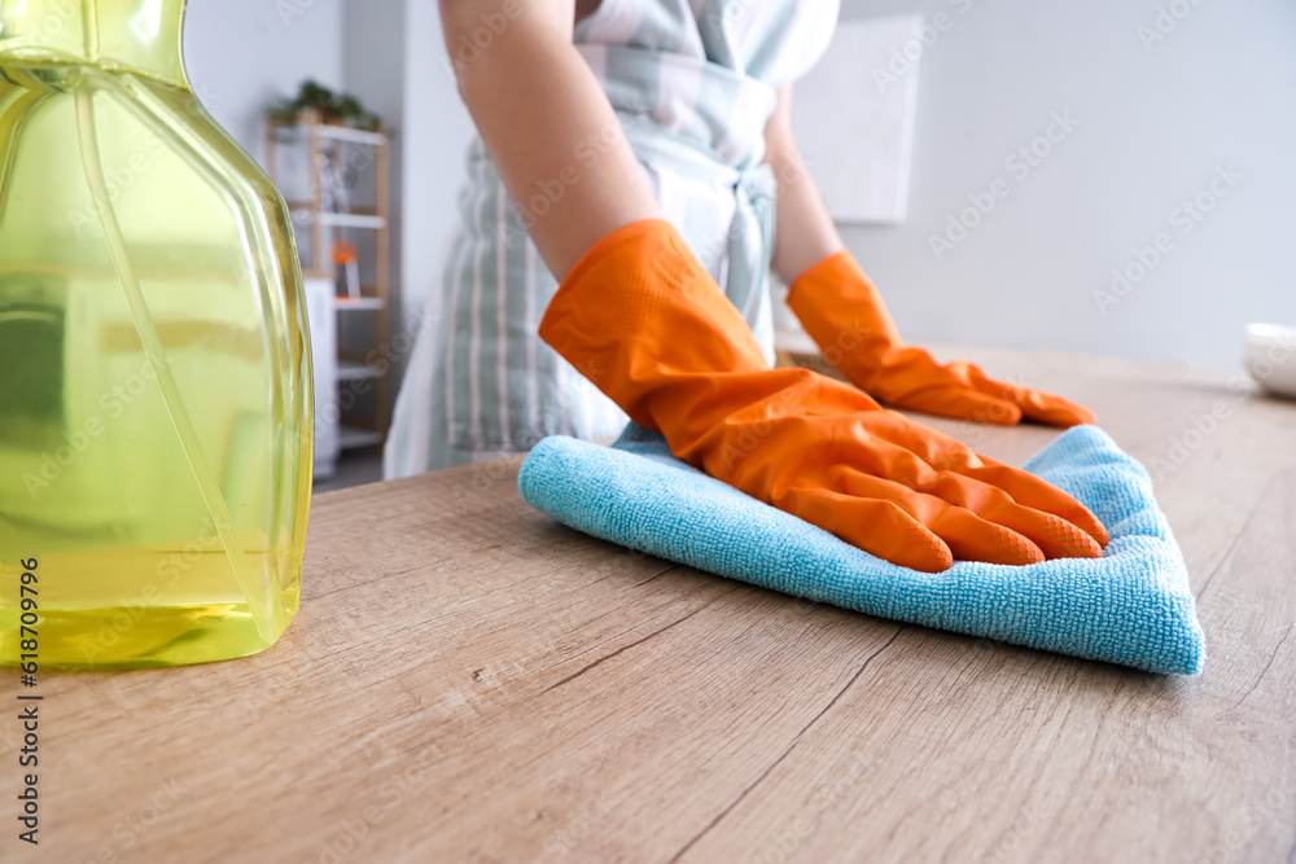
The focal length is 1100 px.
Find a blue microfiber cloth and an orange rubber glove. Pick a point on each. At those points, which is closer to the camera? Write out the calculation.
Blue microfiber cloth: at (844, 574), depth: about 45.1 cm
Orange rubber glove: at (793, 417), depth: about 53.5 cm
Comparison: 45.1 < 53.5
Closer: blue microfiber cloth
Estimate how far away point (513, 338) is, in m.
0.79
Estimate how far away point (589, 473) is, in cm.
49.5
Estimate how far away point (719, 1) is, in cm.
75.9
